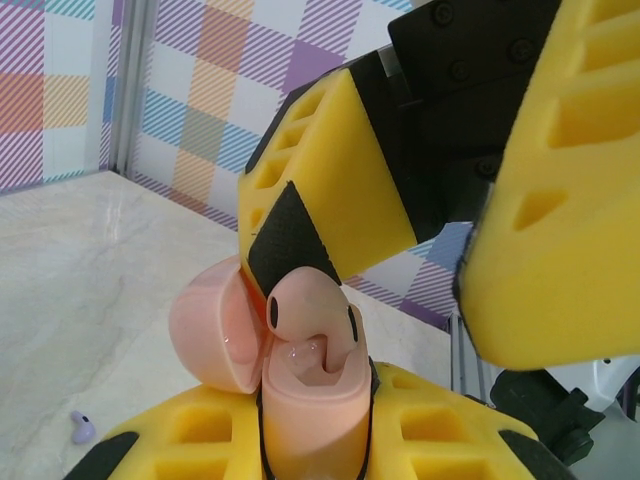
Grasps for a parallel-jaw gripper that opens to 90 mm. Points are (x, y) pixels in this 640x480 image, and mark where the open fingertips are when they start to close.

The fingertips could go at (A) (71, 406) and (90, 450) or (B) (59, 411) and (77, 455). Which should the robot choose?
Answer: A

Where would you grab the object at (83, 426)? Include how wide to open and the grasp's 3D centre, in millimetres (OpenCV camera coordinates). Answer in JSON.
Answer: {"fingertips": [[56, 441], [99, 416]], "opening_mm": 35, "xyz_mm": [-199, 159, 329]}

